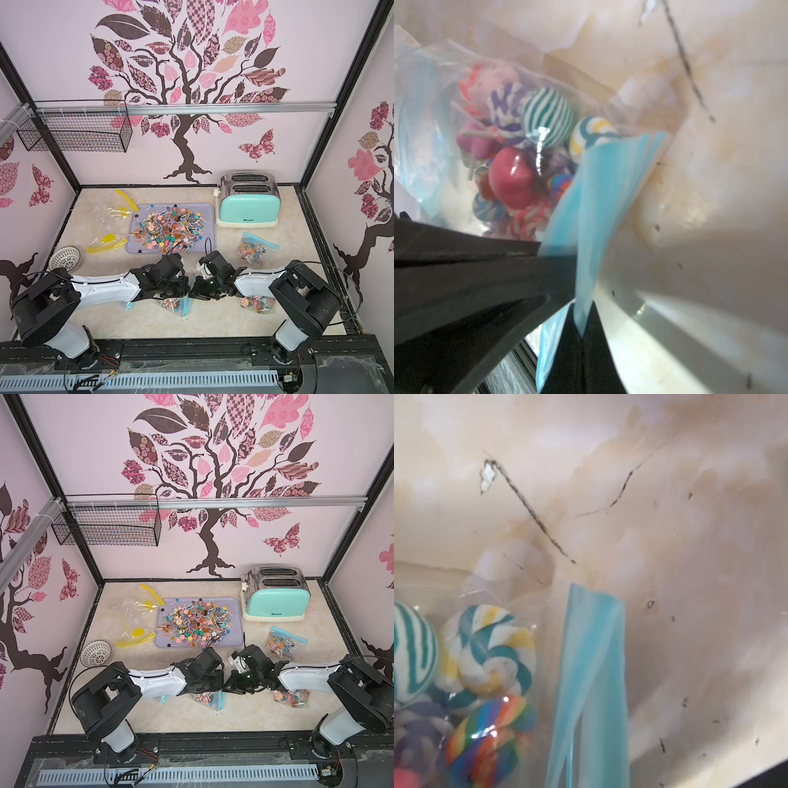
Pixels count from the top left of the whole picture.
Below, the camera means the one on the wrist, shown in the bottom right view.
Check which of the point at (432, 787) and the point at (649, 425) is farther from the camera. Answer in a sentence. The point at (649, 425) sits farther back.
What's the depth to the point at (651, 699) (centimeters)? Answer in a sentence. It's 13.4 centimeters away.
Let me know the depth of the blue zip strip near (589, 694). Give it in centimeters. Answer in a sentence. The blue zip strip near (589, 694) sits about 9.8 centimeters away.
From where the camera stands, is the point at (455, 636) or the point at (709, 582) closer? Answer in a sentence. The closer one is the point at (455, 636).
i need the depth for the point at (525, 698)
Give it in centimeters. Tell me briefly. Around 9.8 centimeters.
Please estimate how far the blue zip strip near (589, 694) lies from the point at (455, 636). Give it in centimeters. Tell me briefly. Around 3.6 centimeters, point to point.
